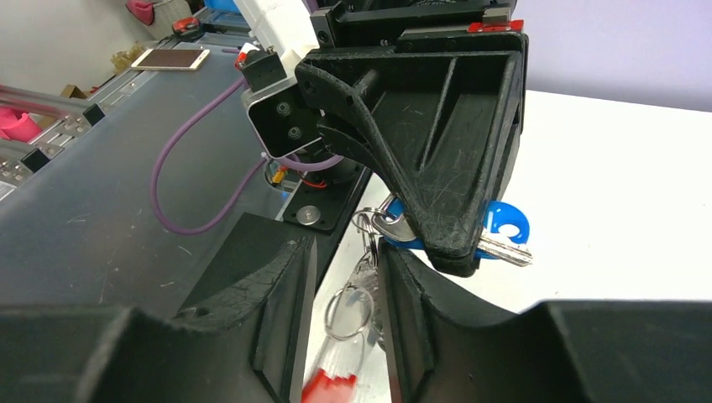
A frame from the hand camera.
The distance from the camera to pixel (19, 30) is 174.4 centimeters.
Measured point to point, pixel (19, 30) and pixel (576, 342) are 250.9 centimeters apart.
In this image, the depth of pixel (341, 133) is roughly 18.6 centimeters.
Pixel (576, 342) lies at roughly 3.1 centimeters from the camera.
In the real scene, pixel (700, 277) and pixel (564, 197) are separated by 14.8 centimeters, point to point.
